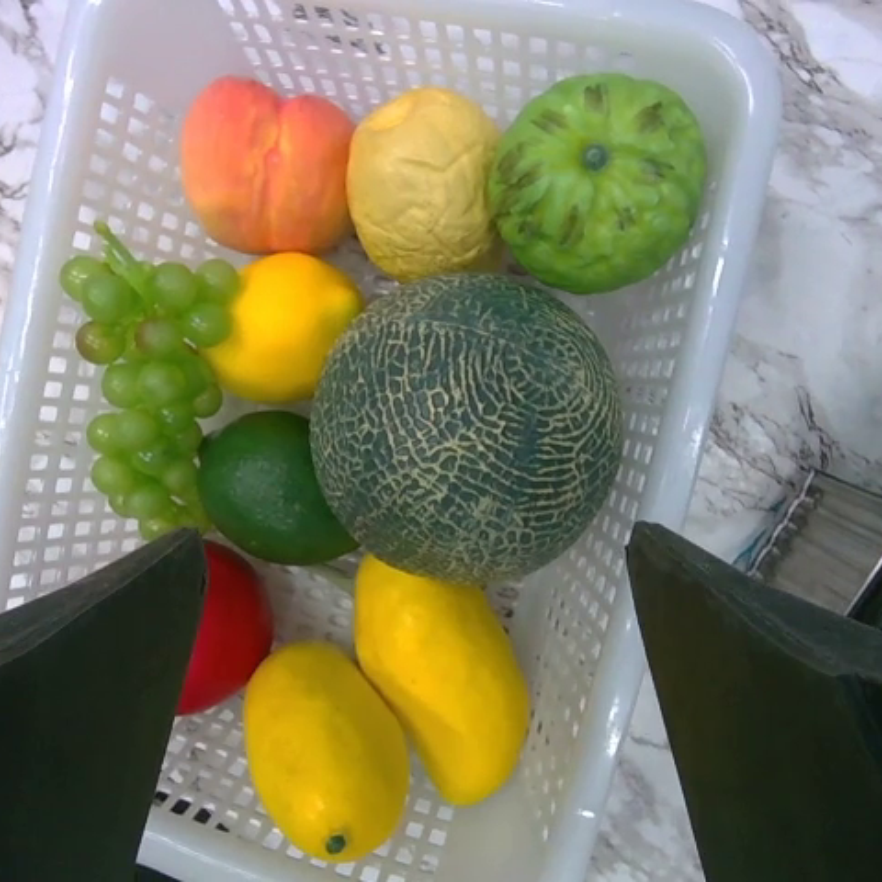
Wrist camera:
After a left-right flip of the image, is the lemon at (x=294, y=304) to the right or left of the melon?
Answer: right
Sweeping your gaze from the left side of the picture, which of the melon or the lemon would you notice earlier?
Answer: the lemon
